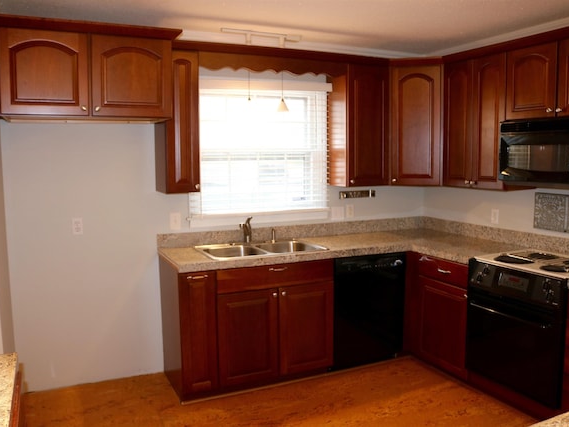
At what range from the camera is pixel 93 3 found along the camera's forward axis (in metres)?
3.04

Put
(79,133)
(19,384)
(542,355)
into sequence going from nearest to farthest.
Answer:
1. (19,384)
2. (542,355)
3. (79,133)

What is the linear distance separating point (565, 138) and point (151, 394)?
2.94m

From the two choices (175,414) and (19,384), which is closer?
(19,384)

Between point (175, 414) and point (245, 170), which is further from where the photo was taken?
point (245, 170)

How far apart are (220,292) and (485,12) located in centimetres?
231

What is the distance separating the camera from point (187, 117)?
11.4 feet

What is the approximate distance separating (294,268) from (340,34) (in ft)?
5.43

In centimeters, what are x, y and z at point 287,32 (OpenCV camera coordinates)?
(2, -124, 380)

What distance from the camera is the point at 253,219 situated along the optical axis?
4.08 metres

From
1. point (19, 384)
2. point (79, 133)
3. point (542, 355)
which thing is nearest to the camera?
point (19, 384)

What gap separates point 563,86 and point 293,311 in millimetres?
2096

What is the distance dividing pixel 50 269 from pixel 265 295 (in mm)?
1394

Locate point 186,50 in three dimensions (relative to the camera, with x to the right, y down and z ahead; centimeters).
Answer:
(-61, -101, 344)

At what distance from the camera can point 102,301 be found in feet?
12.3

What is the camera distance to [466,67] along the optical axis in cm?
379

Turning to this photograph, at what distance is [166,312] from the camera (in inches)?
147

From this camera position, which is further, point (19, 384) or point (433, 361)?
point (433, 361)

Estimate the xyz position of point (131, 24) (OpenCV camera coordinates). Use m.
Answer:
(-0.96, -1.18, 3.48)

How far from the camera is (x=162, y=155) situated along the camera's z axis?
3582 mm

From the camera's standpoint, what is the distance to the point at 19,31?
2.93 metres

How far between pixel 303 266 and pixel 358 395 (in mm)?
887

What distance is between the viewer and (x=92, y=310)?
3.72m
